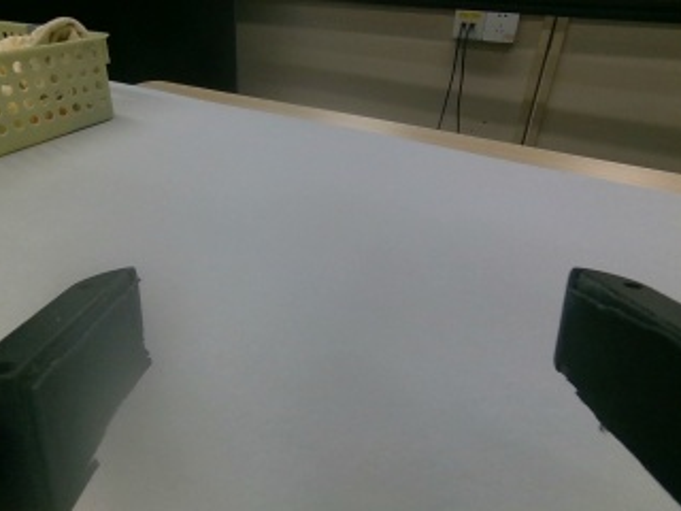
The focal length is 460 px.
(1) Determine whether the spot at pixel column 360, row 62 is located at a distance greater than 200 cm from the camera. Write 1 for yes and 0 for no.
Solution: 0
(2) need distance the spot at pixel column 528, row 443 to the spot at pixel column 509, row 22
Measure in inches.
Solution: 53.7 in
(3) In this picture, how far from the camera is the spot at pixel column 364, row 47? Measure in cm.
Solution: 145.3 cm
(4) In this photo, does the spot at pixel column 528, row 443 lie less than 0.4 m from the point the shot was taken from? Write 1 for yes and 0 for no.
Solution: 1
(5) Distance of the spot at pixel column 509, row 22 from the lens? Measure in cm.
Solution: 128.1 cm
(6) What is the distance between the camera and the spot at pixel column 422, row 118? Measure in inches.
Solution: 58.5 in
